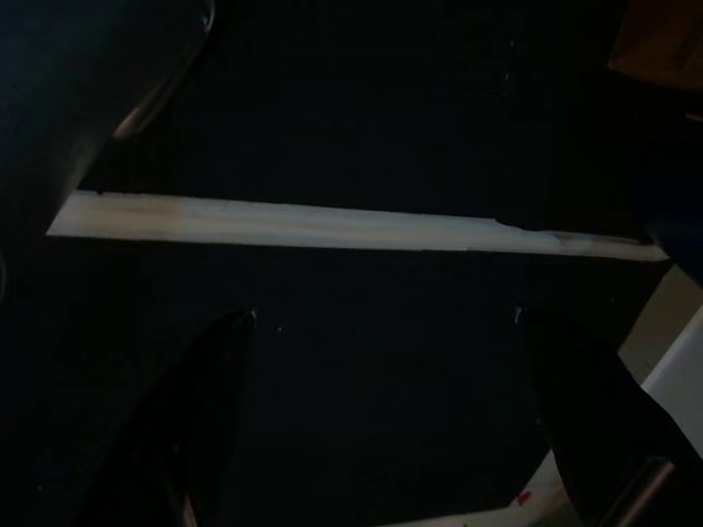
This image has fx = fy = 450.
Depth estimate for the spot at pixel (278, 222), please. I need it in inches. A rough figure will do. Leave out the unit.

14

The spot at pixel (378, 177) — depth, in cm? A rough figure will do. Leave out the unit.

36

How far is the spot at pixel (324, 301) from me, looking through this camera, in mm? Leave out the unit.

415

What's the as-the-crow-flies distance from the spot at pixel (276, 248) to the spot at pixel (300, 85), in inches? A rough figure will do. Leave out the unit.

5

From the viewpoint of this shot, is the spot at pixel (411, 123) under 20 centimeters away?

No

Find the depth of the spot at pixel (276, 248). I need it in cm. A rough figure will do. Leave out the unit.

38

